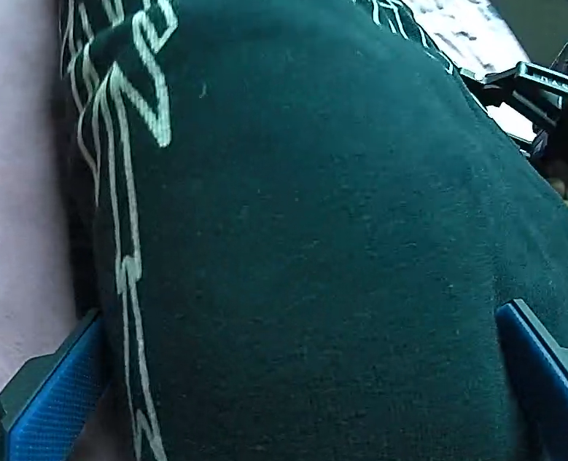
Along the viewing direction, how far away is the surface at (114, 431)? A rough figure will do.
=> Looks like 10 centimetres.
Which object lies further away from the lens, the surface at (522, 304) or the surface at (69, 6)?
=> The surface at (69, 6) sits farther back.
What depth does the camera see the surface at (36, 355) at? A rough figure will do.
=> I'd say 10 centimetres.
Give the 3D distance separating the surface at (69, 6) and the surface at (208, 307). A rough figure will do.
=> Looks like 11 centimetres.
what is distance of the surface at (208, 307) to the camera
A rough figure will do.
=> 8 centimetres, roughly.
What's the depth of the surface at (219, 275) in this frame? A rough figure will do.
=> Around 8 centimetres.
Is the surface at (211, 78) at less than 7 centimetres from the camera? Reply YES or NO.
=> NO
